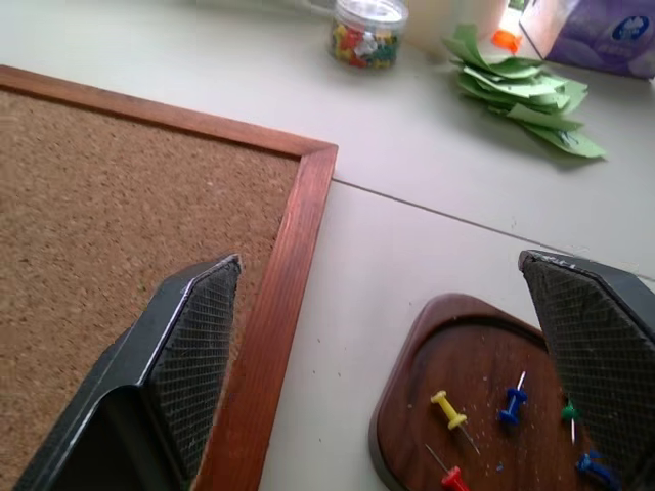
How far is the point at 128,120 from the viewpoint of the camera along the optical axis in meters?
0.218

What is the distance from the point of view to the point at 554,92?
31.0cm

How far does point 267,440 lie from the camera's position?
0.128 meters

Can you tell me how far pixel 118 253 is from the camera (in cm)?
16.4

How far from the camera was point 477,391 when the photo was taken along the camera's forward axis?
0.156m

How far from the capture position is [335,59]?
32.9 cm

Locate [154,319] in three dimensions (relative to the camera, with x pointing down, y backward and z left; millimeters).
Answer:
(13, -68, 28)

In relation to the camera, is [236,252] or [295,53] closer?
[236,252]

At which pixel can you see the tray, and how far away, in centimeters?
(482, 400), 15.5 centimeters

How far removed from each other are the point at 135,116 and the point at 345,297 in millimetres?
152

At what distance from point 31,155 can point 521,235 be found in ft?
0.866

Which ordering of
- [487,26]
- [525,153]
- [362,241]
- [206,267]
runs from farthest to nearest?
[487,26]
[525,153]
[362,241]
[206,267]

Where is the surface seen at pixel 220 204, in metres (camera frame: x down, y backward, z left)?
(-0.020, -0.192, 0.049)

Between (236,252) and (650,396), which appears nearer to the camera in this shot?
(650,396)

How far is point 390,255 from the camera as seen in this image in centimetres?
20.7

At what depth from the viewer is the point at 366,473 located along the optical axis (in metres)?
0.138

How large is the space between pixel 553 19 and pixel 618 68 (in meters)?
0.089

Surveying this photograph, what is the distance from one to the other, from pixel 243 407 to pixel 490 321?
11.2 cm
